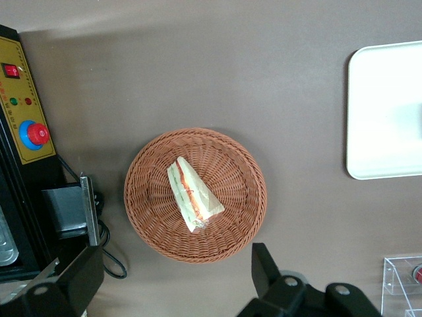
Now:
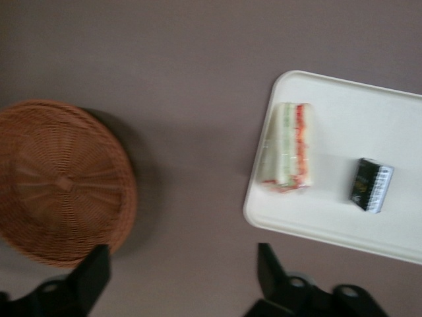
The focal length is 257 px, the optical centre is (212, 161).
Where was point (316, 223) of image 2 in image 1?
[407, 162]
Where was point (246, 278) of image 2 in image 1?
[360, 225]
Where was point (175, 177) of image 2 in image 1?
[282, 161]
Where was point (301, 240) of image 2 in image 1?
[398, 180]
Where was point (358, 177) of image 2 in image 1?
out of view
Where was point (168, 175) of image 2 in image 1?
[276, 161]
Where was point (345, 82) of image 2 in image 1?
[405, 42]
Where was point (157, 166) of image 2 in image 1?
[266, 157]
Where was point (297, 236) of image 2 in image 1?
[394, 178]
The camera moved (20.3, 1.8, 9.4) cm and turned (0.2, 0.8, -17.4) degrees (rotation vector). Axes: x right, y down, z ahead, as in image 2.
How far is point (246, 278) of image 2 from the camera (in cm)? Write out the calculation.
In image 1: (360, 225)
Lens distortion: small
Corrected for the turn = (360, 225) rotated by (-0.2, -0.8, 17.4) degrees = (330, 266)
Parallax in x = 330 - 246 = 84 px
Pixels from centre = 330 - 212 = 118 px
Depth = (focal length * move right - pixels from centre * move ahead) / parallax = (257 * 20.3 - 118 * 9.4) / 84 = (5217.1 - 1109.2) / 84 = 4107.9 / 84 = 48.9 cm
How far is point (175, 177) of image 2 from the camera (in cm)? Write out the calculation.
In image 1: (282, 161)
Lens distortion: small
Corrected for the turn = (282, 161) rotated by (-0.2, -0.8, 17.4) degrees = (275, 182)
Parallax in x = 275 - 175 = 100 px
Pixels from centre = 275 - 212 = 63 px
Depth = (focal length * move right - pixels from centre * move ahead) / parallax = (257 * 20.3 - 63 * 9.4) / 100 = (5217.1 - 592.2) / 100 = 4624.9 / 100 = 46.2 cm
